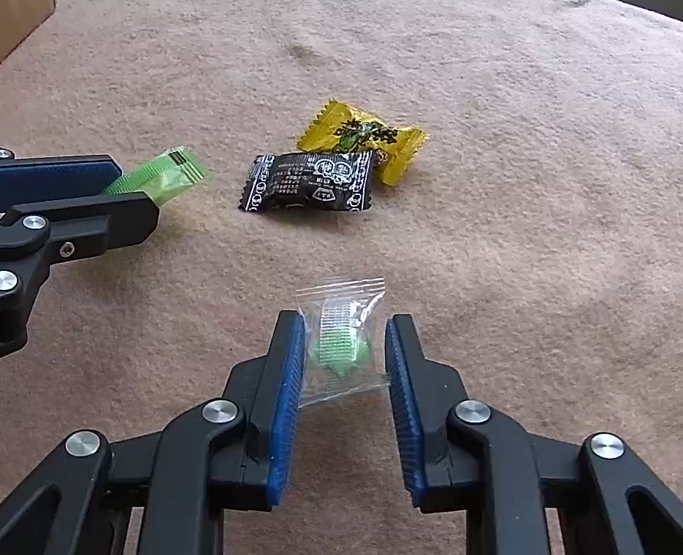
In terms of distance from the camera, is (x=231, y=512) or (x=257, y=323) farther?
(x=257, y=323)

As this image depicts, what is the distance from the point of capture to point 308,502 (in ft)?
0.394

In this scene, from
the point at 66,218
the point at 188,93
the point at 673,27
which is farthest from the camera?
the point at 673,27

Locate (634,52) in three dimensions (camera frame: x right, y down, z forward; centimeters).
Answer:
(18.4, -13.2, 21.0)

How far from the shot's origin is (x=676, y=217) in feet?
0.520

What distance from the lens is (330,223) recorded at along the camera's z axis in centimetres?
16.3

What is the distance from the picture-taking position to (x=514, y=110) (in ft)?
0.615

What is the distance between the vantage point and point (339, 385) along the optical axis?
0.130m

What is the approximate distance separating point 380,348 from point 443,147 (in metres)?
0.093

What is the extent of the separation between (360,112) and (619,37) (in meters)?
0.191

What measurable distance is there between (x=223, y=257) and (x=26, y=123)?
0.538 ft

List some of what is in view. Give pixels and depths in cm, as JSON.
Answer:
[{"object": "green candy", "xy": [341, 342], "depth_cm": 12.9}]

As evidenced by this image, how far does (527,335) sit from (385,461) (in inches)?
2.39

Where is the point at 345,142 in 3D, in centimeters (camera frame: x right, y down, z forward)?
(0.1, -5.4, 17.4)

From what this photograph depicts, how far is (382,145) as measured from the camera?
16.9 centimetres

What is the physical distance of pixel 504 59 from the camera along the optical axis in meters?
0.204

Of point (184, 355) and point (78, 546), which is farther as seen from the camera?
point (184, 355)

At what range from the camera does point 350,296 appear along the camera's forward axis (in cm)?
14.6
